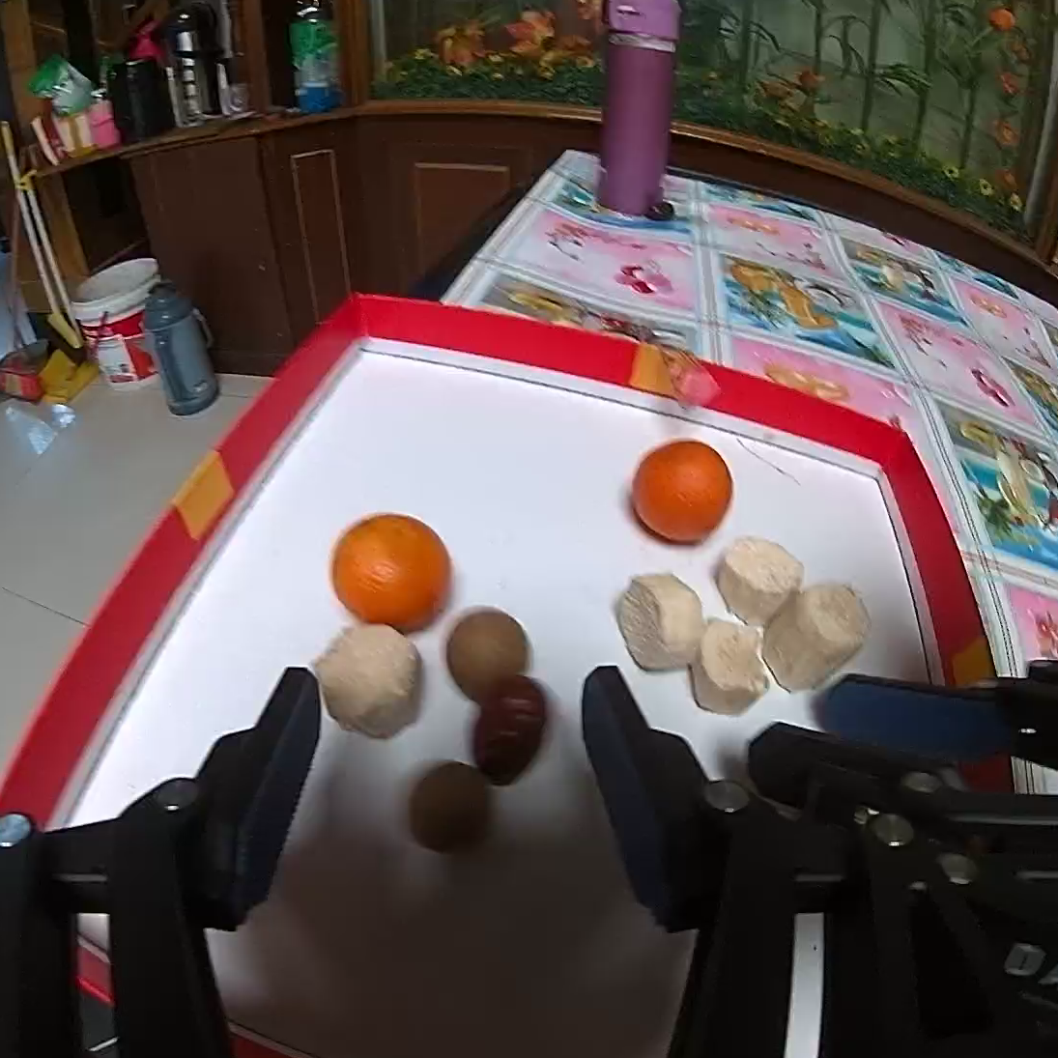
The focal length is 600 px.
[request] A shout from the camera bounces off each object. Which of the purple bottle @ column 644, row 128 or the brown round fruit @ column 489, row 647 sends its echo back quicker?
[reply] The brown round fruit.
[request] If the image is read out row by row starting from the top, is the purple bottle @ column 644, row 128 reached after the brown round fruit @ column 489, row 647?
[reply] No.
